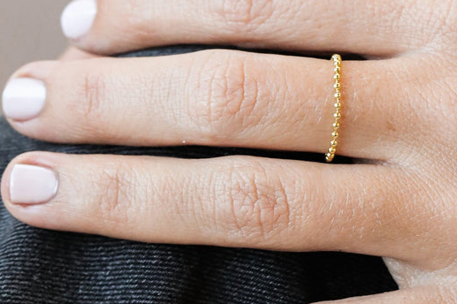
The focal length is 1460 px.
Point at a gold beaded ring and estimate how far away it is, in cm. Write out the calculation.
Pixel: (335, 106)
Opposite edges: (332, 160), (338, 54)
Size in the image = sqrt((338 - 332)^2 + (160 - 54)^2) = 106 px
Real size ≈ 2.0 cm
Distance from the camera = focal length * real size / size in the image = 1460 * 2.0 / 106 = 27.5 cm
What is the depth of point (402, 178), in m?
0.273
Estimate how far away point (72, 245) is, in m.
0.274
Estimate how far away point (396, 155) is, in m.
0.278
